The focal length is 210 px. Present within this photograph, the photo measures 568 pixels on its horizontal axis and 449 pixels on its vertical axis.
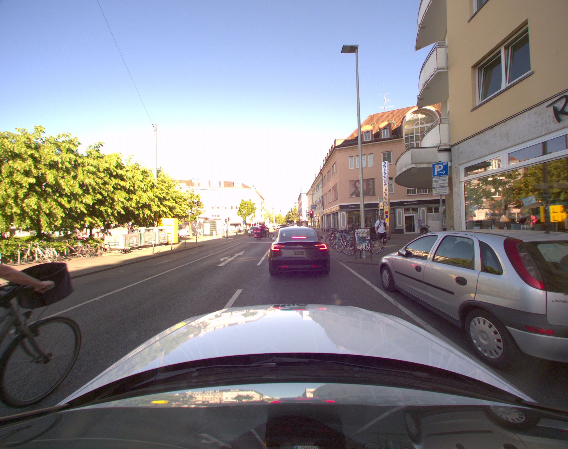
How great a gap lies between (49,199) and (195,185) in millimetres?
72252

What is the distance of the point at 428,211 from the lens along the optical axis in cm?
2395

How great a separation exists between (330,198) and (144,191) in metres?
25.2

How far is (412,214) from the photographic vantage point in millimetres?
24552

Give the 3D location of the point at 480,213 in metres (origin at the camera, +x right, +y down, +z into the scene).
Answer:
(7.41, -0.38, 8.18)

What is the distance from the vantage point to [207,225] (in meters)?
36.8

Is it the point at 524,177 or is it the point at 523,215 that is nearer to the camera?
the point at 523,215

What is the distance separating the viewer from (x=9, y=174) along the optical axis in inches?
372

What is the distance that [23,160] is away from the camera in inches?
394

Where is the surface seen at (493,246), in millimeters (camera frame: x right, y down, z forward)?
(2311, 261, 2390)

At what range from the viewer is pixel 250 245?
16.5 meters

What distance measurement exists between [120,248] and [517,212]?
19.9 m

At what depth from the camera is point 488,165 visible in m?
8.29

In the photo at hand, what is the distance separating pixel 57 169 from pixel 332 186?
2777cm

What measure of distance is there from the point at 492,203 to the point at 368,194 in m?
18.2

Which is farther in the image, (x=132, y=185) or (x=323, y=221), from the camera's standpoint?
(x=323, y=221)

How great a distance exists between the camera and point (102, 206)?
13.8m

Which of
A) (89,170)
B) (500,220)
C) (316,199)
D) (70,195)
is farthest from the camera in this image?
(316,199)

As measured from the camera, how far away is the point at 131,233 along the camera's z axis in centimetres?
1472

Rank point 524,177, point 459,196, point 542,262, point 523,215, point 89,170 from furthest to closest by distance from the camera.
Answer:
1. point 89,170
2. point 524,177
3. point 459,196
4. point 523,215
5. point 542,262

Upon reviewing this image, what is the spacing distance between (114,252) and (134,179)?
5.49 metres

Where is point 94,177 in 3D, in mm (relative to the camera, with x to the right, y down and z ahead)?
(-11596, -2693, 12706)

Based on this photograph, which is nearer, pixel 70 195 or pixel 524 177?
pixel 524 177
